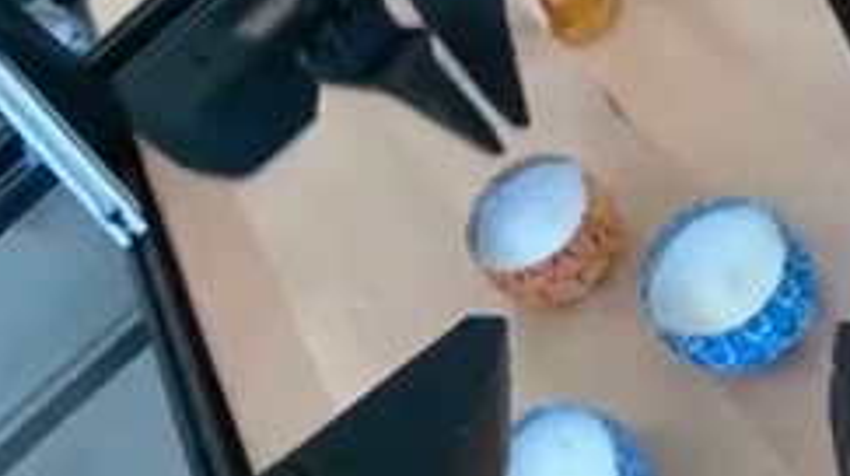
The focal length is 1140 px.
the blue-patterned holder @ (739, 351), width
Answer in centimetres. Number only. 7
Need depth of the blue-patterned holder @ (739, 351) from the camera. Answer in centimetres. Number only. 40
